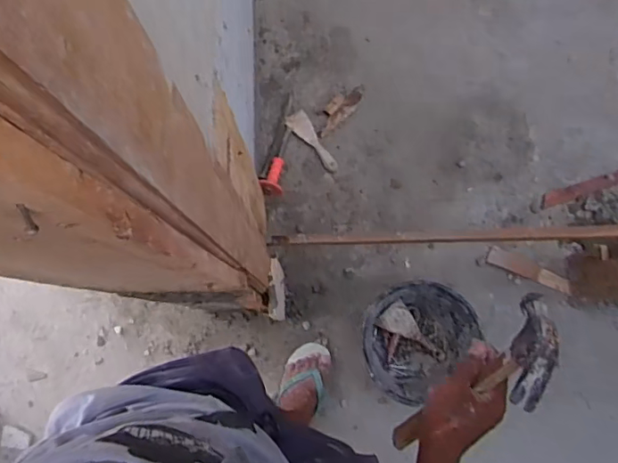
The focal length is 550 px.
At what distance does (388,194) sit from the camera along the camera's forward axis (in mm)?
1555

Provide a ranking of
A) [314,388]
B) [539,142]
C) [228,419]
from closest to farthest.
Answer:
[228,419] < [314,388] < [539,142]

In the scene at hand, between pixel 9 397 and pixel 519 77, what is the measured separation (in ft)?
5.439

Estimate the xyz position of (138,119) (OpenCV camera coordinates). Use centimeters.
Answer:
(-8.7, -5.7, 28.0)

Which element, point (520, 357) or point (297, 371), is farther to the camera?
point (297, 371)

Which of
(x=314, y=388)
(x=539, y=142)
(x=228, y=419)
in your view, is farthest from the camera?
(x=539, y=142)

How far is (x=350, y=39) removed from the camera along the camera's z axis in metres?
1.652

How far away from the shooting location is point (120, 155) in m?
0.254

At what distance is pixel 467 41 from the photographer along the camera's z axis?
164.8 centimetres

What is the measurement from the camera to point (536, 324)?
59.3 cm

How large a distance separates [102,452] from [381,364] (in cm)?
118.6

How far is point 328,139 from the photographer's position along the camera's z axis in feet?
5.188

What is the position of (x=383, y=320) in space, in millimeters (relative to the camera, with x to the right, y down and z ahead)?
(193, 232, 1442)

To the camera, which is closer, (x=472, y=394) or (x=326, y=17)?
(x=472, y=394)

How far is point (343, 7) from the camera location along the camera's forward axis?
1.656 meters

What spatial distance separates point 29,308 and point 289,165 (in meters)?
0.819

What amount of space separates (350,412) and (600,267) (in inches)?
27.80

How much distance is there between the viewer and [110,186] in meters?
0.249

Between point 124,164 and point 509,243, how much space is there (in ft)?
4.466

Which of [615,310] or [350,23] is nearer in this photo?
[615,310]

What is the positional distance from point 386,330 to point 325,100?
67.7 centimetres

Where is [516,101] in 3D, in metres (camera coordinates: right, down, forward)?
(0.585, -0.368, 1.587)

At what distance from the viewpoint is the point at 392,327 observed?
144.9 centimetres
